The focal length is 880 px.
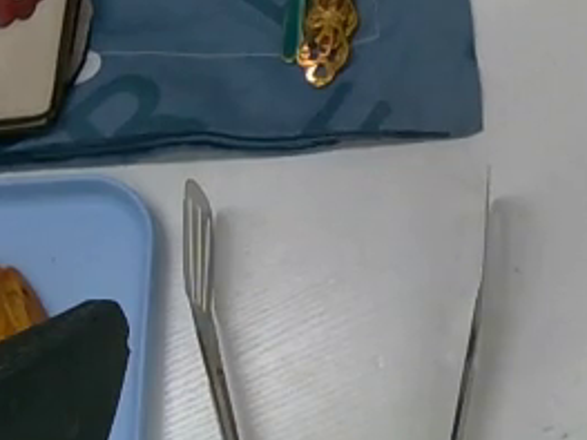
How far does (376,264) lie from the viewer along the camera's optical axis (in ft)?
1.259

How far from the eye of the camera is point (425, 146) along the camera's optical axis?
400mm

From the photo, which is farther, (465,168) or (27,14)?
(27,14)

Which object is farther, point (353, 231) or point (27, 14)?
point (27, 14)

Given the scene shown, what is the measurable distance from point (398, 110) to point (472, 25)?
6.0 centimetres

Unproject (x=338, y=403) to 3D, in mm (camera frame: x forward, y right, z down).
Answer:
(364, 19, 76)

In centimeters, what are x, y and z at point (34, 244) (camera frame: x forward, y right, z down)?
(41.0, -11.4, 1.1)

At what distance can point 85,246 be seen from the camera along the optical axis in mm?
406

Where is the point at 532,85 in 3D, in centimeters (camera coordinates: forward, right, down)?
(40.2, 11.3, -6.4)

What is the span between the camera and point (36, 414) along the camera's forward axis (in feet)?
0.407

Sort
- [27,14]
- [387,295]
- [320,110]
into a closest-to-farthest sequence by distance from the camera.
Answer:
[387,295] → [320,110] → [27,14]

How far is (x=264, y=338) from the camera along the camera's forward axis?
380mm

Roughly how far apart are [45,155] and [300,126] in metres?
0.118

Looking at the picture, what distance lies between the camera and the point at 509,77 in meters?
0.406

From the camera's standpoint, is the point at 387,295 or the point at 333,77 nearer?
the point at 387,295

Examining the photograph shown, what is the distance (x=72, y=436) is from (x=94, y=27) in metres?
0.339

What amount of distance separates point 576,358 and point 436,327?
0.199 feet

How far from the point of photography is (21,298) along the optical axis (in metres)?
0.387

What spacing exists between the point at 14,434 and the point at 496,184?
11.88 inches

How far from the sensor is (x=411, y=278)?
37.9cm

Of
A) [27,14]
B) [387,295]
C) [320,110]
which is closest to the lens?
[387,295]

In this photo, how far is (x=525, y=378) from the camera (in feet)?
1.162

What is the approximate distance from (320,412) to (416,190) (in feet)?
0.351
